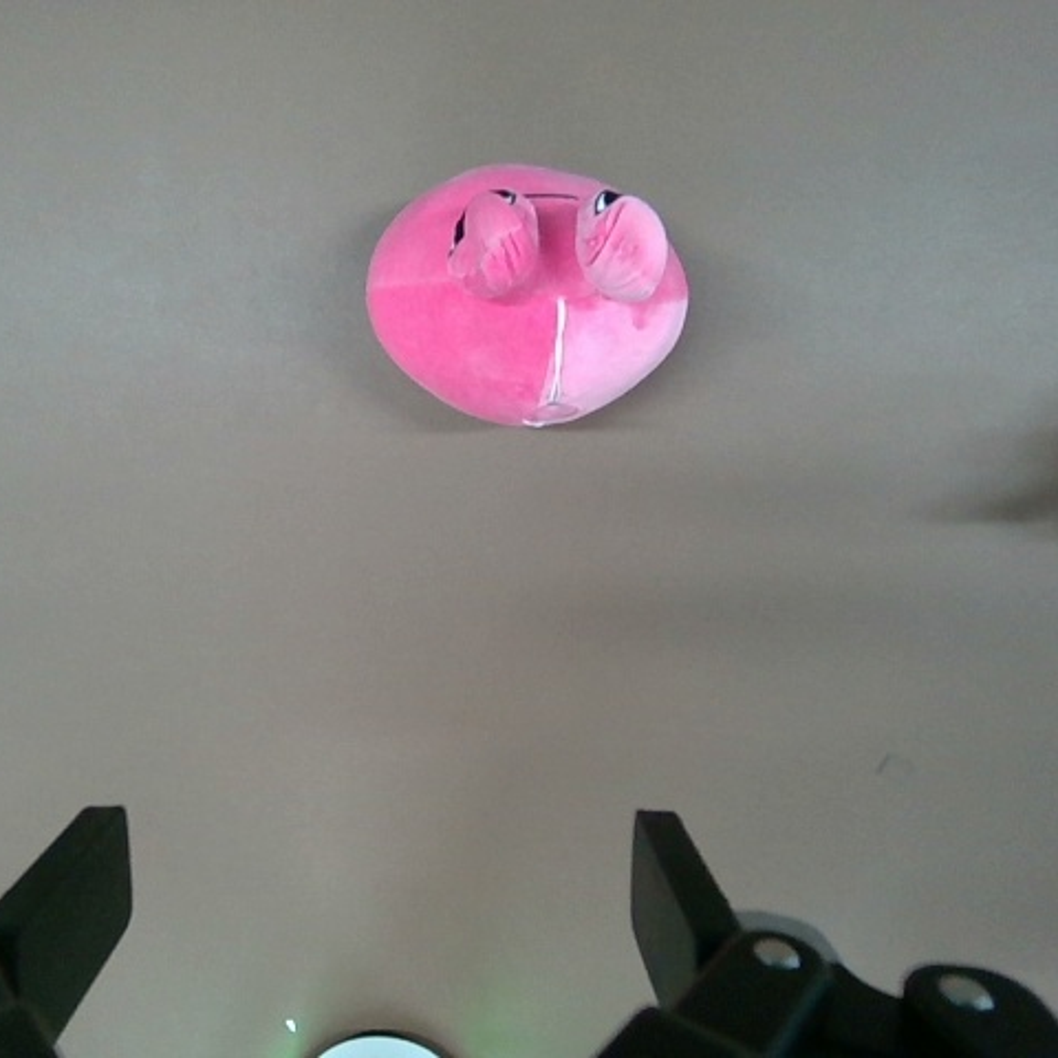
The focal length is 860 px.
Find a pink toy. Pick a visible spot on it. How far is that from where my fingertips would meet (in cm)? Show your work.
Where the fingertips would meet: at (380, 861), depth ≈ 16.4 cm
Pink toy: at (516, 331), depth ≈ 46.2 cm
Forward = object depth - fingertip depth = 46.2 - 16.4 = 29.8 cm
Right of the fingertips ≈ 5.5 cm
Down from the fingertips ≈ -17.4 cm
Total distance = √(forward² + right² + down²) = √(29.8² + 5.5² + (-17.4)²) = 34.9 cm
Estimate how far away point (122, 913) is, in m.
0.153
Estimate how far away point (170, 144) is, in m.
0.579
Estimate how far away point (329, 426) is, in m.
0.613
